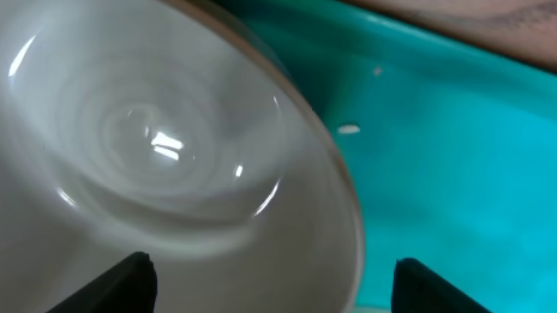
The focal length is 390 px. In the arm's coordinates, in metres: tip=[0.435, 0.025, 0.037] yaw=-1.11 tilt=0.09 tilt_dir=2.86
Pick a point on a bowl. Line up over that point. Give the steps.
Bowl: pixel (109, 134)
Spot straight below the gripper: (278, 201)
Offset right in the picture ~ -0.051 m
Offset up in the picture ~ 0.018 m
Picture right, in the arm's axes = (cos(yaw), sin(yaw)) = (cos(-1.11), sin(-1.11)) = (0.445, -0.896)
Picture up, in the arm's axes = (-sin(yaw), cos(yaw)) = (0.896, 0.445)
Move = offset right * picture right + offset up * picture up = -0.051 * (0.445, -0.896) + 0.018 * (0.896, 0.445) = (-0.007, 0.054) m
Target = tip + move = (0.435, 0.025) + (-0.007, 0.054) = (0.428, 0.079) m
Distance to move = sqrt((-0.007)**2 + 0.054**2) = 0.054 m
Lined up before moving (within 0.02 m)? 0.054 >= 0.02, so no
